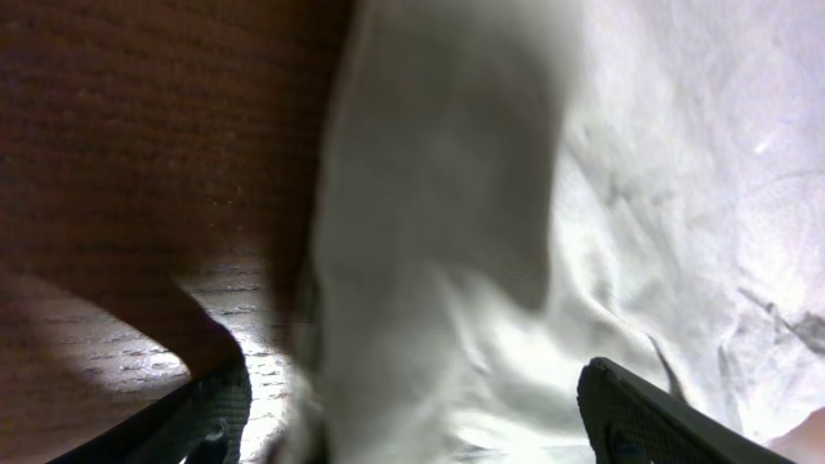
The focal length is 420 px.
Must the jaws be moved left so they line up with the cloth seen at (634, 103)? Return a boolean. Answer: false
I'd like to know the vertical offset, gripper frame, from my fingers' line to the cloth seen at (634, 103). Answer: 50 mm up.
How much reach is still needed along the approach axis to get level with the cloth seen at (634, 103)? Answer: Looks like 73 mm.
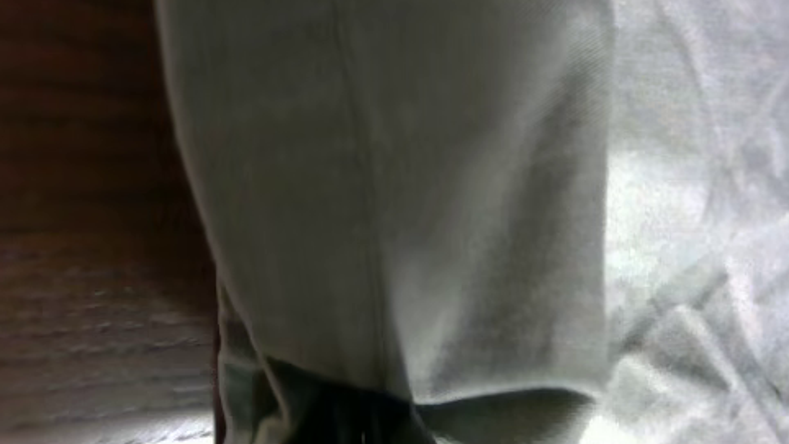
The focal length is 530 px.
Must the jaws be moved left so they line up with the cloth seen at (518, 113)? Return a boolean. Answer: false
I'd like to know the vertical offset, gripper frame, from my fingers' line to the cloth seen at (518, 113). Answer: 48 mm up.
How much reach is still needed along the approach axis to get level with the cloth seen at (518, 113)? Answer: Looks like 16 mm.
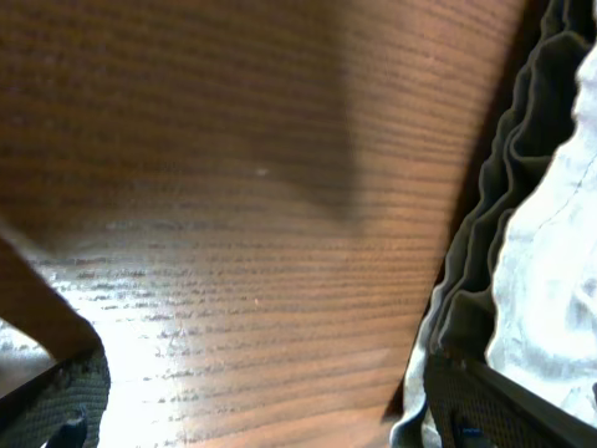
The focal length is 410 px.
Must the jaws be moved left so they line up with the cloth seen at (578, 275)? Return a boolean. Answer: false
How much reach is still needed along the approach axis to get level with the cloth seen at (578, 275)? Answer: Looks like 65 mm.
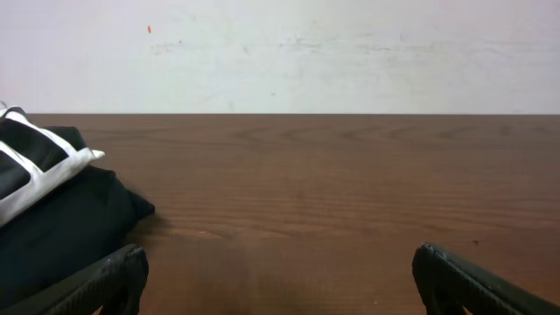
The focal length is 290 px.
Must the jaws be moved left so they line up with the cloth seen at (45, 154)? Return a boolean. Answer: true
How much reach is still needed along the approach axis to get level with the dark garment seen at (73, 227)? Answer: Looks like 100 mm.
